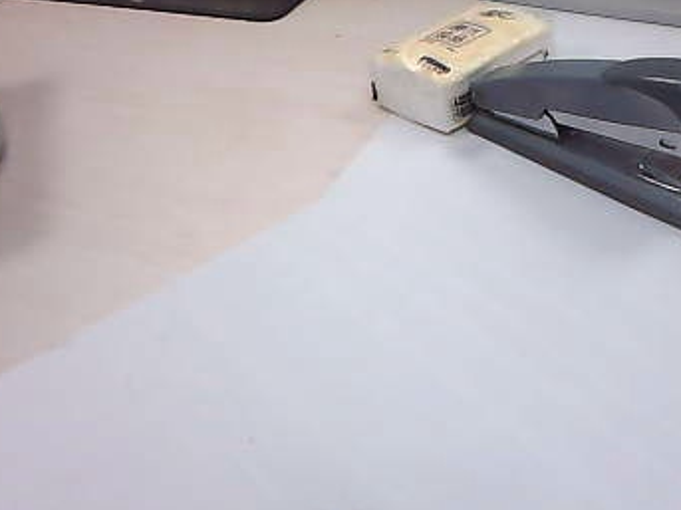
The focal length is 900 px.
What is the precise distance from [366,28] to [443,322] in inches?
10.06

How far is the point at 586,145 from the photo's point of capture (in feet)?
1.211

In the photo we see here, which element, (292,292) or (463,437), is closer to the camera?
(463,437)

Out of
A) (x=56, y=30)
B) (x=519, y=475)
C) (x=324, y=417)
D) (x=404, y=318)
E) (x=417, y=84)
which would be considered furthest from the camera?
(x=56, y=30)

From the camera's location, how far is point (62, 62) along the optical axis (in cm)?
53.9

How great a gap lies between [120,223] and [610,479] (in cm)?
23.5

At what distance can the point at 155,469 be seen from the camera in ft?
0.949

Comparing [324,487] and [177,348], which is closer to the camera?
[324,487]

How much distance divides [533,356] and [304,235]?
0.374ft

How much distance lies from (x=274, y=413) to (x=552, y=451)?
8.9 cm

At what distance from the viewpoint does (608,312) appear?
30.8 cm

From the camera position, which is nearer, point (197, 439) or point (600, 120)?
point (197, 439)

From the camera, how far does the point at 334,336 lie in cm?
32.1

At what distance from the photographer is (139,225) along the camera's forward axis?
39.5 cm

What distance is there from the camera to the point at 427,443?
0.278 metres

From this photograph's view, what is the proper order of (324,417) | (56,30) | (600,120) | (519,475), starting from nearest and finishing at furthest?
(519,475)
(324,417)
(600,120)
(56,30)

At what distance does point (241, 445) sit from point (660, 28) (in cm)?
32.2

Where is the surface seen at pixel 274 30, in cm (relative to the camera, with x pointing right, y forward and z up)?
(-3.9, 53.4, 13.3)

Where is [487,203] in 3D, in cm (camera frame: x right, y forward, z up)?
(6.0, 36.8, 2.1)

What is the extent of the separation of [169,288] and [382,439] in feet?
0.384

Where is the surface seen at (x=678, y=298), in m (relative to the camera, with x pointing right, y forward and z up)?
(0.117, 0.308, -0.016)

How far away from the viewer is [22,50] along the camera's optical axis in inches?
22.05

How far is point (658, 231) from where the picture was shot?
337mm
